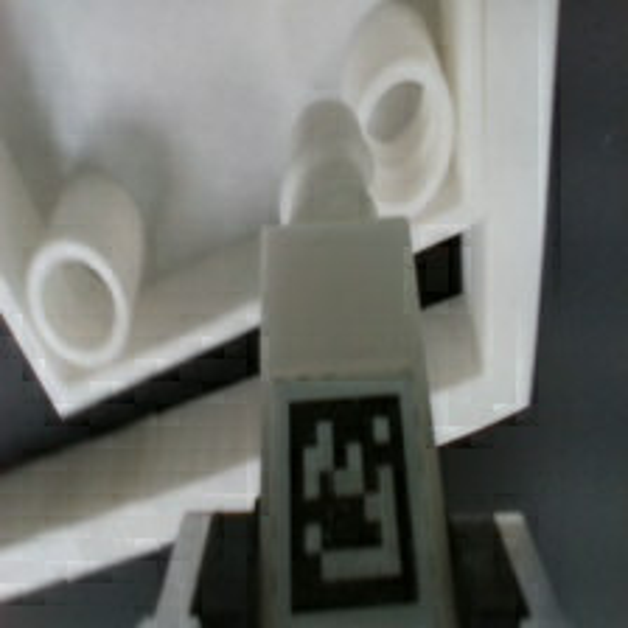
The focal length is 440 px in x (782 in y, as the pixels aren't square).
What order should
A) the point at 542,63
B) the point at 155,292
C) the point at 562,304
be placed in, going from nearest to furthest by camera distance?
the point at 542,63 → the point at 155,292 → the point at 562,304

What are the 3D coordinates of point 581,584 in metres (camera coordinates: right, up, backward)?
(0.182, -0.107, -0.306)

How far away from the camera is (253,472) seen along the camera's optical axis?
19.8 cm

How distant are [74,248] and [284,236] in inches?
3.90

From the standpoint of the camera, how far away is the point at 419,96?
0.164 metres

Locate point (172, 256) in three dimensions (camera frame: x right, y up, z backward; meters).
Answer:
(-0.061, 0.012, -0.184)

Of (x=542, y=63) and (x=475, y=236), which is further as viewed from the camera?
(x=475, y=236)

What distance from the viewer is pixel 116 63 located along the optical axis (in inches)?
6.03

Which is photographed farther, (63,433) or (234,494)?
(63,433)

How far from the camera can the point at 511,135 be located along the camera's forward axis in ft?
0.478

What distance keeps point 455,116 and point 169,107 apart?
101mm

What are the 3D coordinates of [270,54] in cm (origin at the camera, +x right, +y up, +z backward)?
(-1.7, 5.0, -15.6)

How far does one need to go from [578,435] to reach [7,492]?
30.4cm

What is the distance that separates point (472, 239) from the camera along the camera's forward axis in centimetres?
17.9

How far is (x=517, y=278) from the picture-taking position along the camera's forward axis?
6.60 inches

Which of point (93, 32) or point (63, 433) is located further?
point (63, 433)

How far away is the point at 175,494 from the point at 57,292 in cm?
7.0

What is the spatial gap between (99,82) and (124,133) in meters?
0.012

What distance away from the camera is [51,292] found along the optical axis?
0.160 metres

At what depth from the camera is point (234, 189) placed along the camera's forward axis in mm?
174

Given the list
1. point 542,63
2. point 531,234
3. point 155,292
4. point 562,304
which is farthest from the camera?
point 562,304

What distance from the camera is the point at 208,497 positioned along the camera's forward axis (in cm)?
20.3

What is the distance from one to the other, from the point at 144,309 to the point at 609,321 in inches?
8.45
